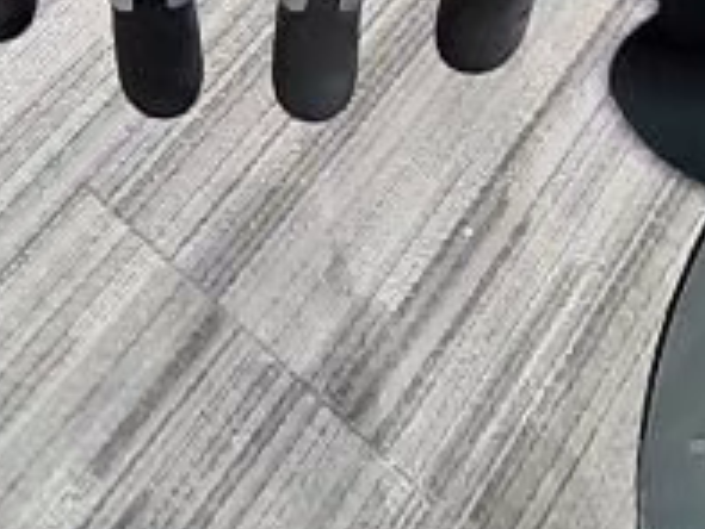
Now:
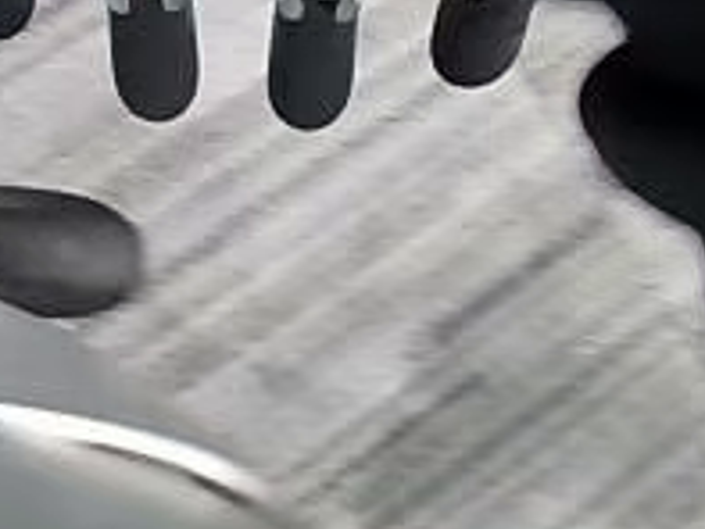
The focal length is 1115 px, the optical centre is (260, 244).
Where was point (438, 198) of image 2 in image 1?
[58, 340]
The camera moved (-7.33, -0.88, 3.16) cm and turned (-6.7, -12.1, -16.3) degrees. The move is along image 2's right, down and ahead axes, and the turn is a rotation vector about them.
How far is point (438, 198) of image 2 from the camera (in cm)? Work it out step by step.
Match in image 1: (58, 340)
Lens distortion: small
Corrected for the turn = (58, 340) rotated by (6.7, 12.1, 16.3) degrees = (293, 184)
Shift in x = 293 - 438 = -145 px
Pixels from centre = 293 - 260 = 33 px
Depth = (focal length · move right - pixels from centre · move ahead) / shift = (1115 · (-7.33) - 33 · 3.16) / (-145) = (-8172.95 - 104.28) / (-145) = -8277.23 / (-145) = 57.1 cm
